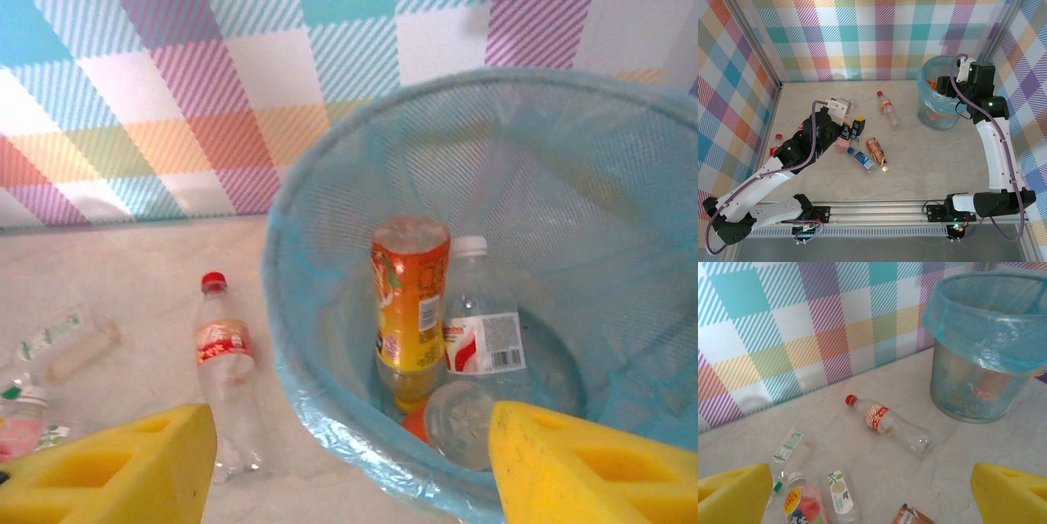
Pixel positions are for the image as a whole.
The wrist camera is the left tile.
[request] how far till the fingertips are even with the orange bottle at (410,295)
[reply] About 8.1 inches.
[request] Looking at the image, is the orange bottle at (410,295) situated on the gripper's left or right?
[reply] Right.
